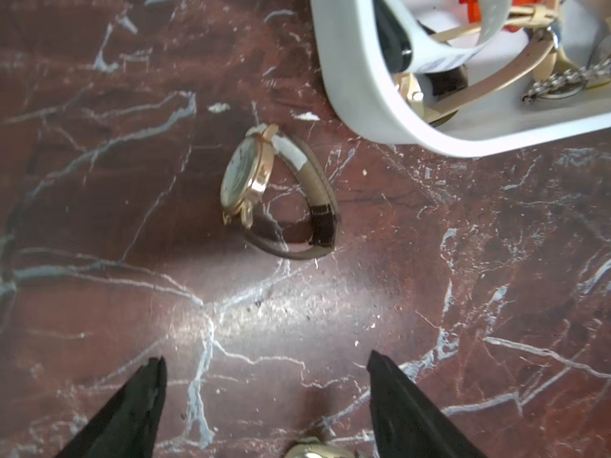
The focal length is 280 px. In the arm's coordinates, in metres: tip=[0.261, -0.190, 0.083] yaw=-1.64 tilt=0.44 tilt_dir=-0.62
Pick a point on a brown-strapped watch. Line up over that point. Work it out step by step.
Brown-strapped watch: at (274, 193)
Spot straight below the gripper: (237, 289)
Gap right in the image: about 0.021 m
Gap up in the image: about 0.052 m
Image right, in the arm's axes = (cos(yaw), sin(yaw)) = (cos(-1.64), sin(-1.64)) = (-0.069, -0.998)
Image up, in the arm's axes = (-sin(yaw), cos(yaw)) = (0.998, -0.069)
Move = gap right * image right + gap up * image up = 0.021 * (-0.069, -0.998) + 0.052 * (0.998, -0.069) = (0.050, -0.025) m
Target = tip + move = (0.261, -0.190) + (0.050, -0.025) = (0.311, -0.215) m
Length of the move = sqrt(0.050^2 + (-0.025)^2) = 0.056 m
Already lined up (within 0.02 m)? 0.056 >= 0.02, so no
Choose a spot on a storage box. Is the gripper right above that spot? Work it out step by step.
Storage box: at (357, 89)
Spot straight below the gripper: (237, 289)
Gap right in the image: about 0.043 m
Gap up in the image: about 0.092 m
Image right, in the arm's axes = (cos(yaw), sin(yaw)) = (cos(-1.64), sin(-1.64)) = (-0.069, -0.998)
Image up, in the arm's axes = (-sin(yaw), cos(yaw)) = (0.998, -0.069)
Move = gap right * image right + gap up * image up = 0.043 * (-0.069, -0.998) + 0.092 * (0.998, -0.069) = (0.089, -0.049) m
Target = tip + move = (0.261, -0.190) + (0.089, -0.049) = (0.350, -0.239) m
Length of the move = sqrt(0.089^2 + (-0.049)^2) = 0.102 m
Lined up (within 0.02 m)? 0.102 >= 0.02, so no
